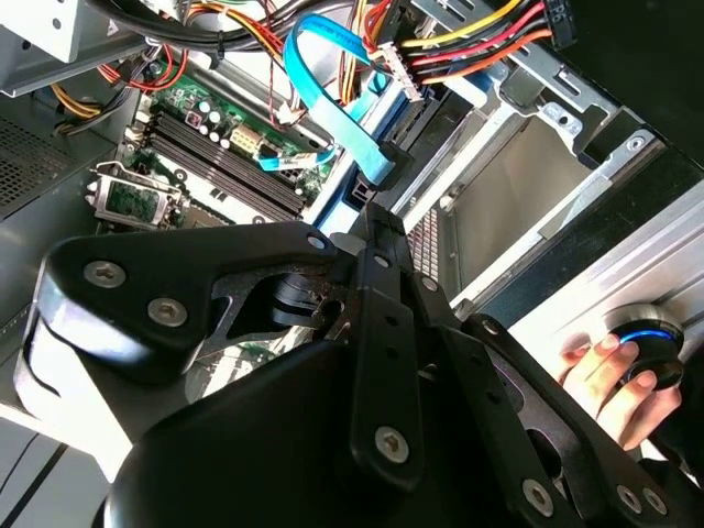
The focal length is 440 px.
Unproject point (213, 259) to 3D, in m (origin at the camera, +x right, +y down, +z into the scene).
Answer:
(-0.029, -0.001, 0.091)

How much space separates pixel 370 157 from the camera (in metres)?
0.126

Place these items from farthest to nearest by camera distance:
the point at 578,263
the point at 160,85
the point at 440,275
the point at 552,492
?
the point at 160,85
the point at 440,275
the point at 578,263
the point at 552,492

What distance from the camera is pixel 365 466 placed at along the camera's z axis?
0.195ft

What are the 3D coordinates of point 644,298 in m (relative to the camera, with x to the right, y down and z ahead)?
(0.263, 0.033, 0.386)

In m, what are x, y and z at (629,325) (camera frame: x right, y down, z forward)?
(0.246, 0.056, 0.380)

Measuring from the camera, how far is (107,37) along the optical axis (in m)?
0.251

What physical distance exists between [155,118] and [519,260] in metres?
0.281

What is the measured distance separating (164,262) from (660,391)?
0.438m

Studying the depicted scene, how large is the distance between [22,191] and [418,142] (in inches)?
10.67

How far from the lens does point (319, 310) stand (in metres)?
0.117

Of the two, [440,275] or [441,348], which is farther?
[440,275]

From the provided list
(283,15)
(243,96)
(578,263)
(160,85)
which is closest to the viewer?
(578,263)

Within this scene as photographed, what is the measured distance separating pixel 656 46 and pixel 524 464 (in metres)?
0.128

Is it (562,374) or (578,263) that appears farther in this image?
(562,374)

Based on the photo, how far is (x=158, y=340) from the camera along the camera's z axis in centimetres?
6.9

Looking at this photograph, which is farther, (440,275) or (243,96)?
(243,96)

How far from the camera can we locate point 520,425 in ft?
0.261

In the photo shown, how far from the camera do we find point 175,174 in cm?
36.2

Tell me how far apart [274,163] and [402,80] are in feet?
0.528

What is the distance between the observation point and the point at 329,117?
133mm

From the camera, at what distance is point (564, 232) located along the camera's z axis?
169 millimetres

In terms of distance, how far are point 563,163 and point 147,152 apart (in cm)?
30.7
